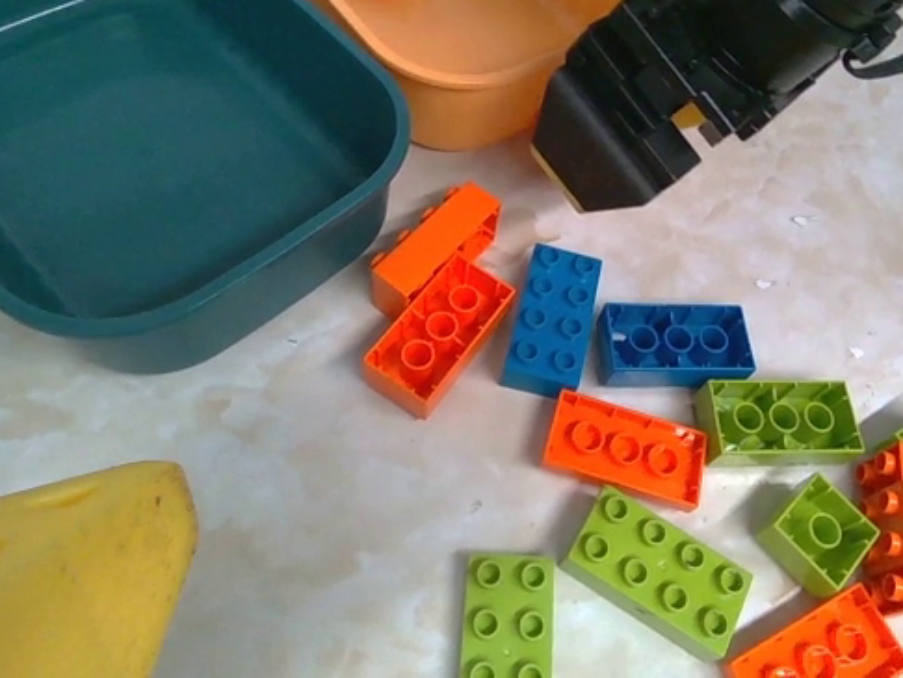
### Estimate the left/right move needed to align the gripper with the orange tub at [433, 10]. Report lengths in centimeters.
7.4 cm to the left

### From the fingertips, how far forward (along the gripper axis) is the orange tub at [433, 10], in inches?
14.9 in

